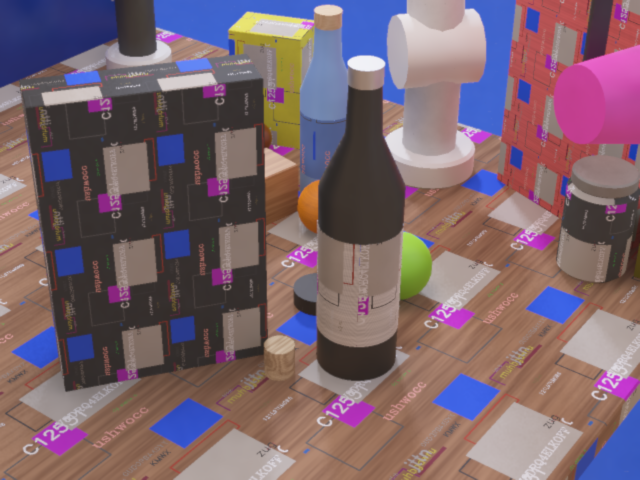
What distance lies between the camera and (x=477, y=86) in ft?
12.561

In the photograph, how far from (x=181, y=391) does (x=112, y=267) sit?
138 mm

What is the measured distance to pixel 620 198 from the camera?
44.73 inches

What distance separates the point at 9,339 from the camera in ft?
3.607

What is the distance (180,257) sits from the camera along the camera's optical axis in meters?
0.996

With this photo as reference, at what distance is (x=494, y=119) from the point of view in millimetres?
3619

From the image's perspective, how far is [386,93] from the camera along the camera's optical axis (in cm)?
377.4

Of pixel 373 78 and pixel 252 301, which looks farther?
pixel 252 301

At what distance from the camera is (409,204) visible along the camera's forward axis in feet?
4.345

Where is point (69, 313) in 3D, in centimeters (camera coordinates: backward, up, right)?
(-99.1, -6.4, -21.9)

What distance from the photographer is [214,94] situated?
0.925 meters

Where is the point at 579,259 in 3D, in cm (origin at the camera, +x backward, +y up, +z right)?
(-117.6, -2.0, 26.9)

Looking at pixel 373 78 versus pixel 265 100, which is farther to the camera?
pixel 265 100

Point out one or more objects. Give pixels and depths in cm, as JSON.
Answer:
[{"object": "jar", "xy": [598, 218], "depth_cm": 114.3}, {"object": "bottle", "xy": [323, 97], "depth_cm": 123.7}]

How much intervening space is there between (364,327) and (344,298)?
1.39 inches

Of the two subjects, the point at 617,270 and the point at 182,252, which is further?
the point at 617,270

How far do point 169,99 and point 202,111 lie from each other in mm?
30

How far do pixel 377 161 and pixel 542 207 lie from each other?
1.404ft
